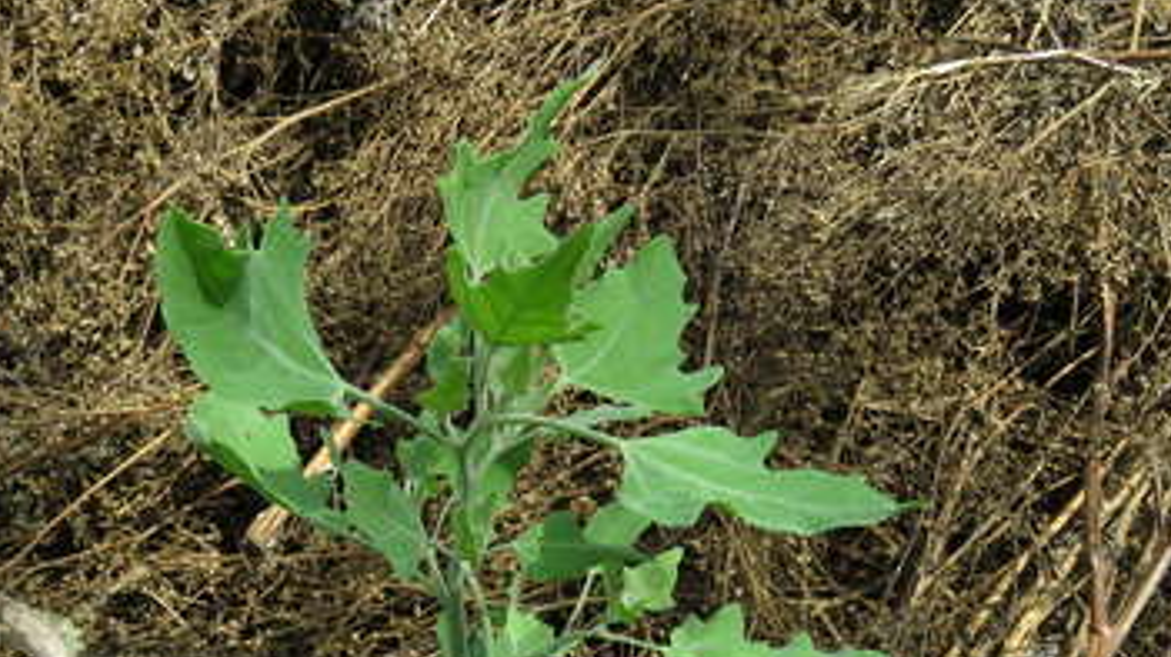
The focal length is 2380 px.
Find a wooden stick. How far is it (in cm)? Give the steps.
Position in the image: (345, 431)
Edges: (251, 541), (448, 311)
Apparent span = √((448 − 251)² + (541 − 311)²) = 303 px
True span ≈ 11.3 cm
Distance = focal length × true span ÷ apparent span = 2380 × 11.3 ÷ 303 = 88.8 cm
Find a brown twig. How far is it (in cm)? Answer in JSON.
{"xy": [1095, 638], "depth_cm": 86.6}
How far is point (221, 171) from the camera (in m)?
0.936
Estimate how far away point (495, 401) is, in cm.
60.3
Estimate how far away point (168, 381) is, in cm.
91.3
